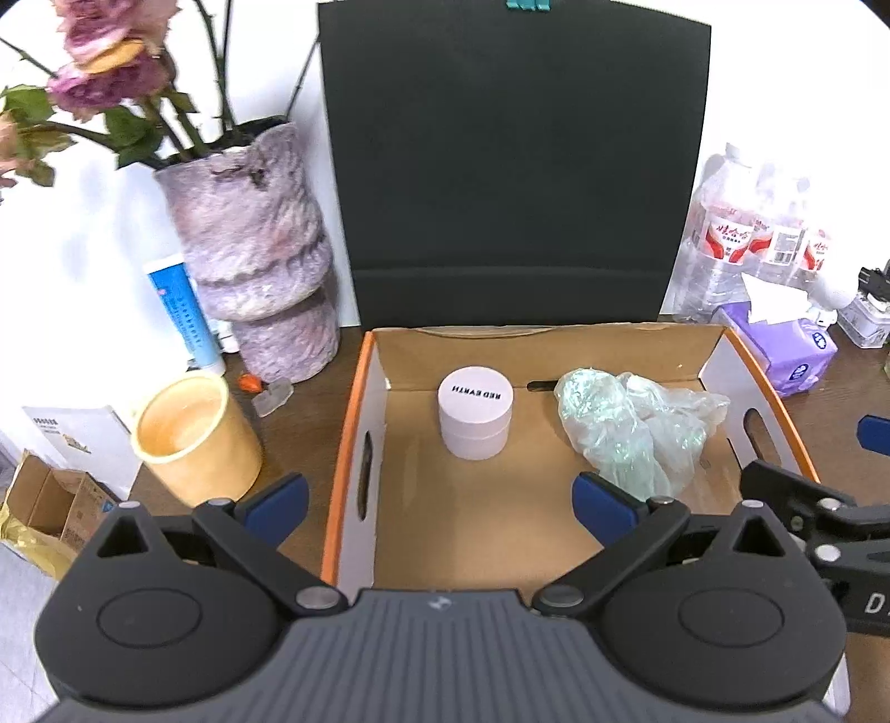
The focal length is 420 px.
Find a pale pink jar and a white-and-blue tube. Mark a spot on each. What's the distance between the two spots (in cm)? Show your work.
Pale pink jar: at (474, 420), depth: about 28.4 cm
White-and-blue tube: at (184, 312), depth: about 34.8 cm
Difference in the image plane: about 28.9 cm
Depth difference = 34.8 - 28.4 = 6.4 cm
Total distance = sqrt(difference in the image plane^2 + depth difference^2) = sqrt(28.9^2 + 6.4^2) = 29.6 cm
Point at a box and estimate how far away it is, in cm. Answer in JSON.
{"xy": [356, 423], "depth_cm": 26.7}
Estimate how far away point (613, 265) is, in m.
0.284
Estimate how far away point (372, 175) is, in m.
0.245
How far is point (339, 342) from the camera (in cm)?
43.3
